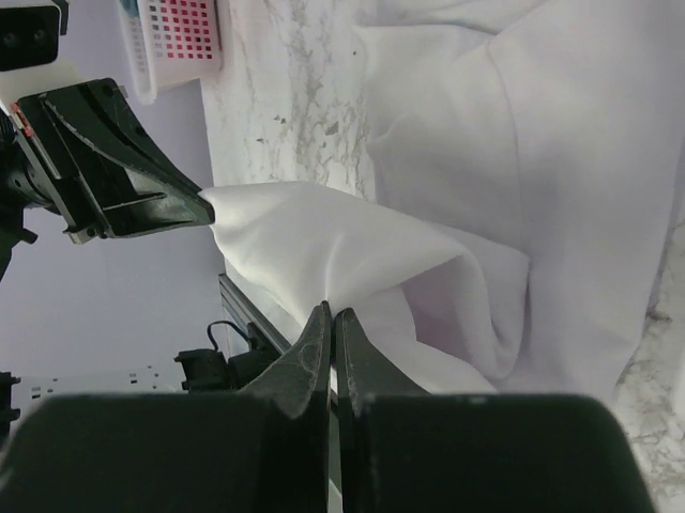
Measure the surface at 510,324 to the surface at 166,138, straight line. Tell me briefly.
Roughly 749 mm in a straight line.
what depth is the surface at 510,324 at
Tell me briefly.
227 mm, roughly.
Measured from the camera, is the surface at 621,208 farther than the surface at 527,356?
no
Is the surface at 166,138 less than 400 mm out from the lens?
no
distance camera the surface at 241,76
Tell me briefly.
Depth: 551 mm.
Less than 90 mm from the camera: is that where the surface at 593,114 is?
no
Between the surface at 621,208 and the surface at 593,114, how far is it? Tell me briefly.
About 43 mm apart.
